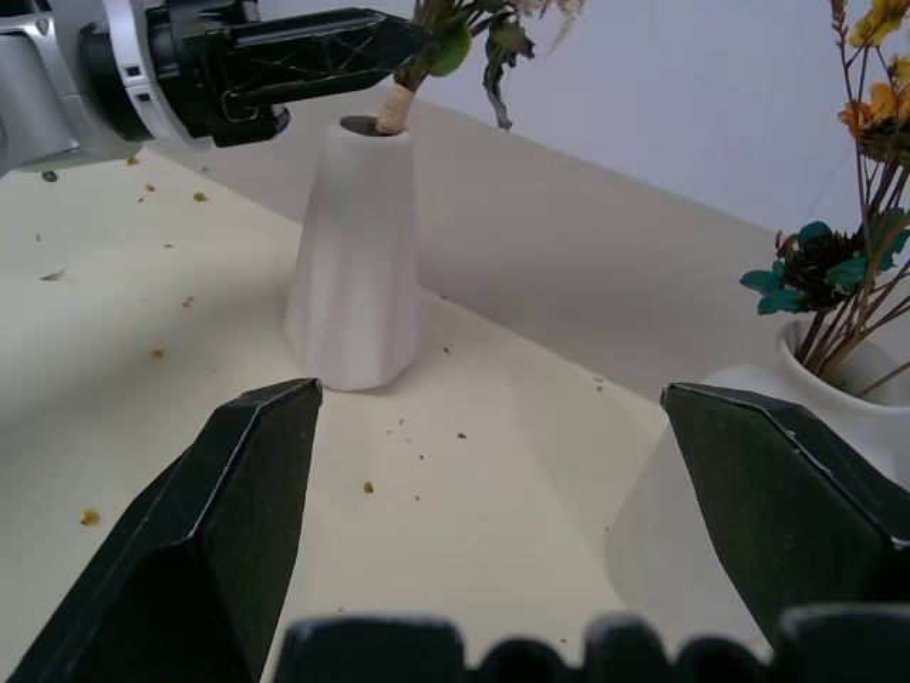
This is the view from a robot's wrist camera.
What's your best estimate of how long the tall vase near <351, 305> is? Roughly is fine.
I'd guess 15 cm.

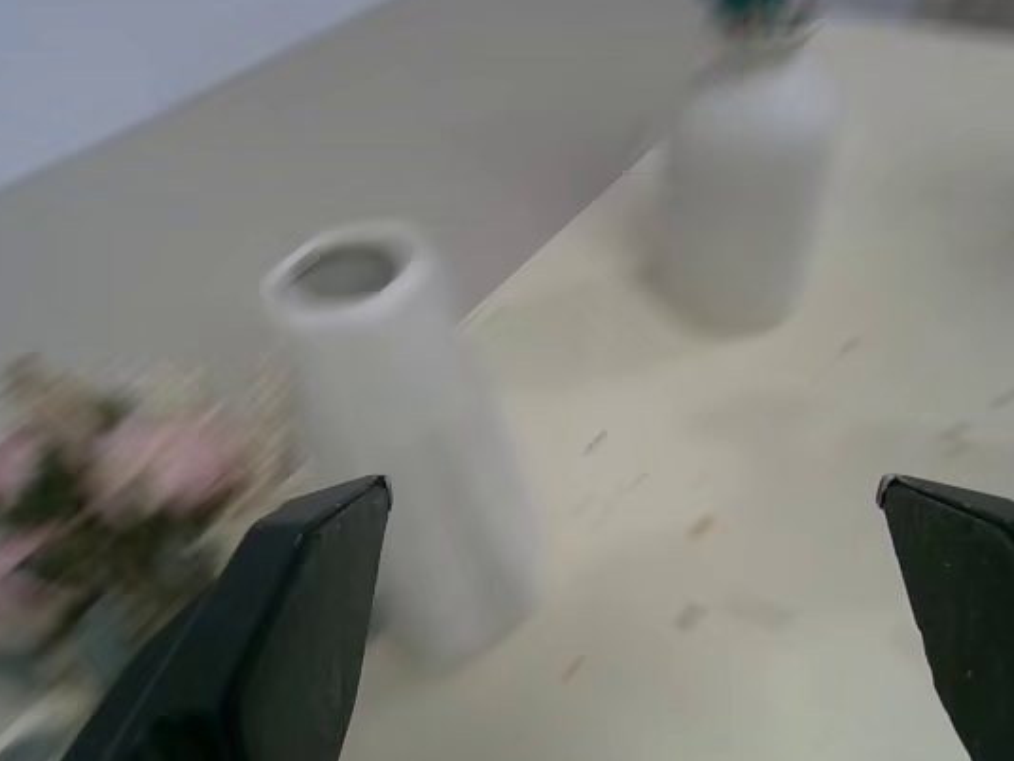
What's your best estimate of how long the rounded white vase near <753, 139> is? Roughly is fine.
I'd guess 13 cm.

